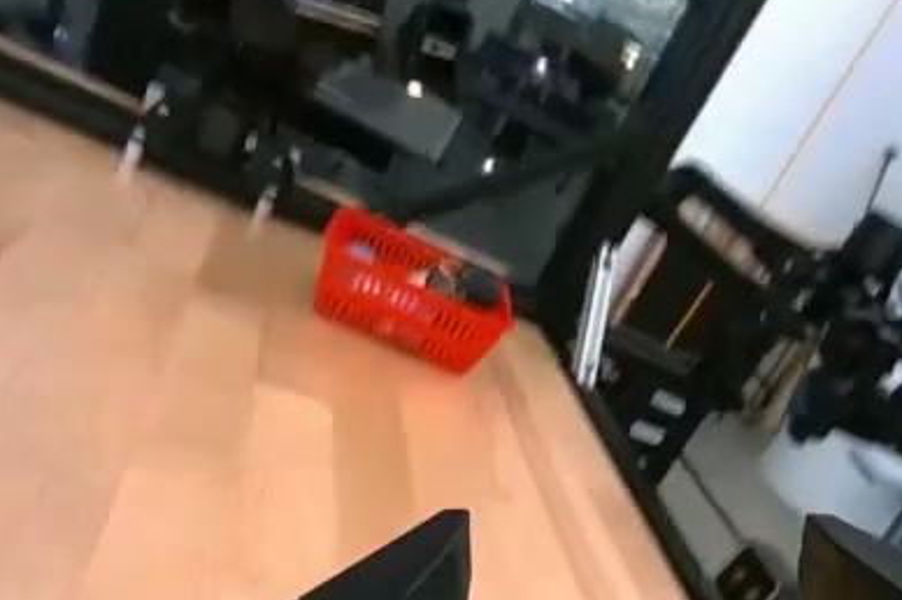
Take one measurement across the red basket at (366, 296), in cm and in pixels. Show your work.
Real size ≈ 14.0 cm
Edges: (327, 254), (495, 338)
Size in the image = √((495 − 327)² + (338 − 254)²) = 188 px
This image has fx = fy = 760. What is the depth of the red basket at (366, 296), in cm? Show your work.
Distance = focal length × real size ÷ size in the image = 760 × 14.0 ÷ 188 = 56.6 cm
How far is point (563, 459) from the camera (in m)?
0.59
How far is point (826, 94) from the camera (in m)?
3.19
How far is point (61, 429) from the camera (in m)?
0.33
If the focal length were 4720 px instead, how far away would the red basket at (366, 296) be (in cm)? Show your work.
Distance = focal length × real size ÷ size in the image = 4720 × 14.0 ÷ 188 = 351.5 cm
